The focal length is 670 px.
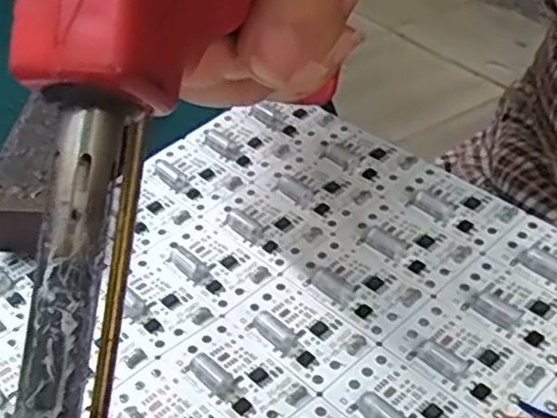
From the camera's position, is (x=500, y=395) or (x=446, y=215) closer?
(x=500, y=395)

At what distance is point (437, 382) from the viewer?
0.626 feet

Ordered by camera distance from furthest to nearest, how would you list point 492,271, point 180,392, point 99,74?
point 492,271 → point 180,392 → point 99,74

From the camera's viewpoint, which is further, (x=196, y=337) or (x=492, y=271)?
(x=492, y=271)

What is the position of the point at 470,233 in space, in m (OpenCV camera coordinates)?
(0.062, 0.009, 0.234)

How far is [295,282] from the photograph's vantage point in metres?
0.219

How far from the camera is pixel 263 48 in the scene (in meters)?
0.172

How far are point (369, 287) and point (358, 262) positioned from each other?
0.037 ft

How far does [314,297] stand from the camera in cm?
21.3

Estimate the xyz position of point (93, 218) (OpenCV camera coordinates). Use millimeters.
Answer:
(-35, 2, 125)

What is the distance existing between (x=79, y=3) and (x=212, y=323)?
113 mm

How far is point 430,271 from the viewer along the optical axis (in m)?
0.221

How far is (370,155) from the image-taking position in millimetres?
264

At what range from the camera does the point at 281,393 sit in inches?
7.31

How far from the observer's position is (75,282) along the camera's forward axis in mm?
123

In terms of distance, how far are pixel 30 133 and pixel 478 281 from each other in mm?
160

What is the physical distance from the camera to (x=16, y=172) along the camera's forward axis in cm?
21.9

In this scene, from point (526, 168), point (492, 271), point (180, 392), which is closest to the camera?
point (180, 392)

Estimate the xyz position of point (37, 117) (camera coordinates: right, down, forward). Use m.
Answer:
(-0.089, -0.034, 0.244)

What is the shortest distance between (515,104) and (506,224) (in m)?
0.143

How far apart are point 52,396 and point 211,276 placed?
103 mm

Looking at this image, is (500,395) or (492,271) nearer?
(500,395)

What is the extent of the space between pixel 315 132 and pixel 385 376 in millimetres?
116
